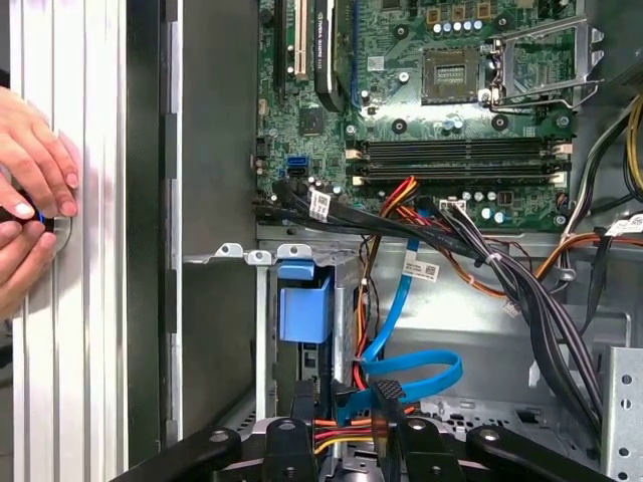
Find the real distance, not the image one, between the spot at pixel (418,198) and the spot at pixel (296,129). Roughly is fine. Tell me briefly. approx 12 cm
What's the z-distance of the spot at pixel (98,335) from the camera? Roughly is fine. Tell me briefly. 41 cm or so.
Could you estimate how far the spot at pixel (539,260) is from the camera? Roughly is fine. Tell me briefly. That's 30 cm.
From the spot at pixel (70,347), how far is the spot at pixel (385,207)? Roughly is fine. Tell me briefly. About 37 cm, straight-line.
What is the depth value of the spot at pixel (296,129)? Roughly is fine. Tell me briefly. About 34 cm.
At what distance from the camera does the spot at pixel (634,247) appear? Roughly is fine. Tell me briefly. Close to 20 cm.
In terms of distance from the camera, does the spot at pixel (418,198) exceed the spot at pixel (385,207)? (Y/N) Y
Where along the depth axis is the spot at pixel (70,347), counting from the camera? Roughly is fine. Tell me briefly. 42 cm, roughly.
